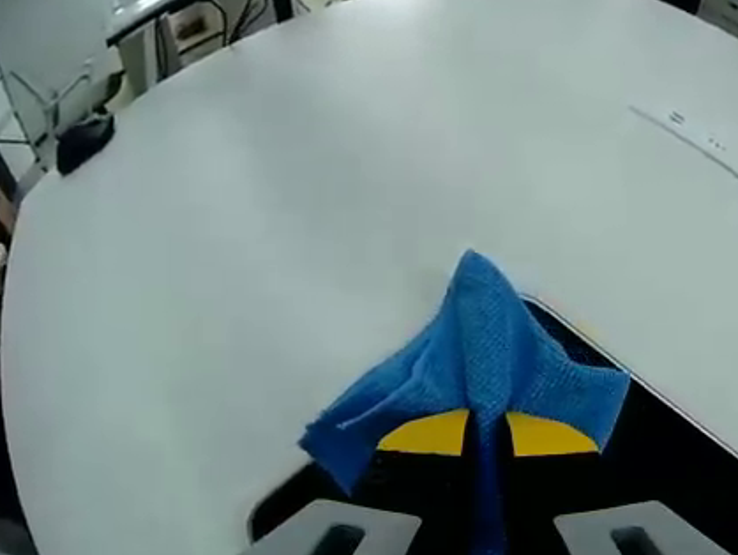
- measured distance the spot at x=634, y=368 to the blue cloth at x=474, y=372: 8.4 cm.
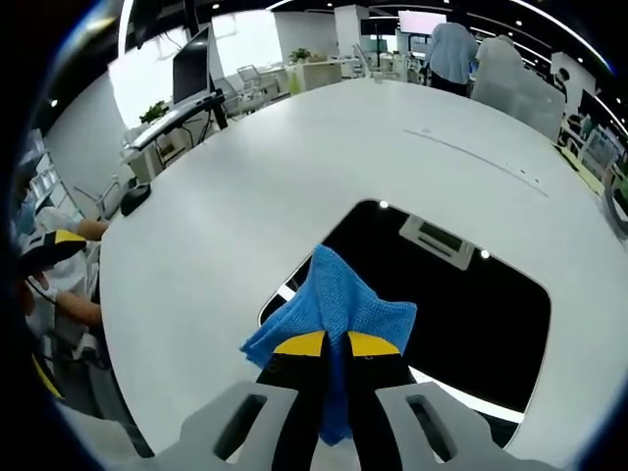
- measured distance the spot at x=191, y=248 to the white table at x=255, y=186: 12.0 cm.
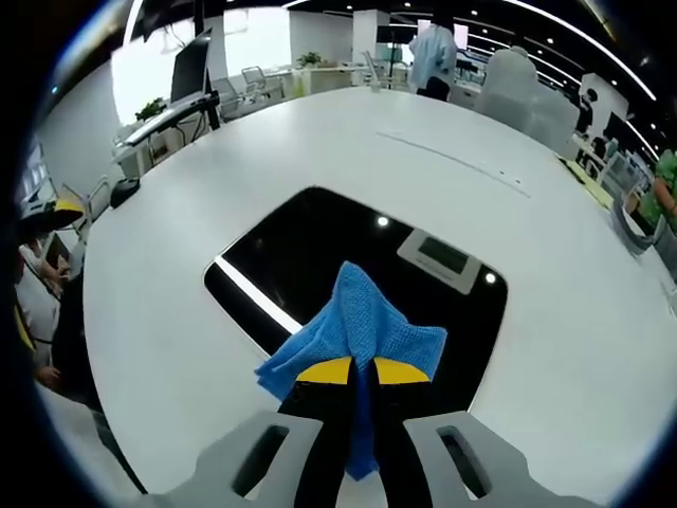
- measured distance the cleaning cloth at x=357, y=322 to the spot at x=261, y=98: 418.4 cm.
